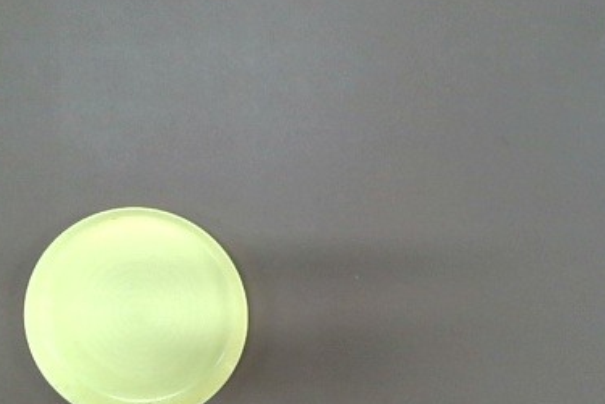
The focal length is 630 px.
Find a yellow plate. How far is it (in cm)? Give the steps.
Pixel: (136, 317)
Edges: (25, 315), (247, 315)
Apparent span = 247 - 25 = 222 px
True span ~ 18.6 cm
Depth = focal length * true span / apparent span = 630 * 18.6 / 222 = 52.8 cm
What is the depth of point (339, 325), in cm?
54.3
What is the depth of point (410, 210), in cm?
53.1
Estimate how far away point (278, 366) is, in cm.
54.7
